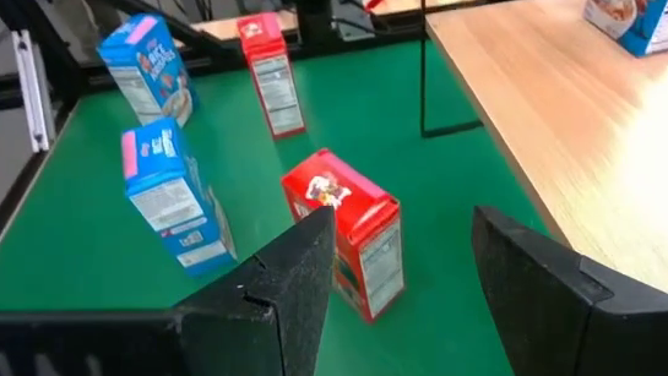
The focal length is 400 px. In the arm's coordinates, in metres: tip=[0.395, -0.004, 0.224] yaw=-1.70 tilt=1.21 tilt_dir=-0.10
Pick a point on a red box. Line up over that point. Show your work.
Red box: at (347, 235)
Going straight down, the gripper lands: below the picture
Gap right in the picture: about -0.037 m
Gap up in the picture: about 0.074 m
Picture right, in the arm's axes = (cos(yaw), sin(yaw)) = (cos(-1.70), sin(-1.70)) = (-0.129, -0.992)
Picture up, in the arm's axes = (-sin(yaw), cos(yaw)) = (0.992, -0.129)
Move = gap right * picture right + gap up * picture up = -0.037 * (-0.129, -0.992) + 0.074 * (0.992, -0.129) = (0.078, 0.027) m
Target = tip + move = (0.395, -0.004) + (0.078, 0.027) = (0.473, 0.023) m
Length of the move = sqrt(0.078^2 + 0.027^2) = 0.083 m
Already lined up (within 0.02 m)? 0.083 >= 0.02, so no
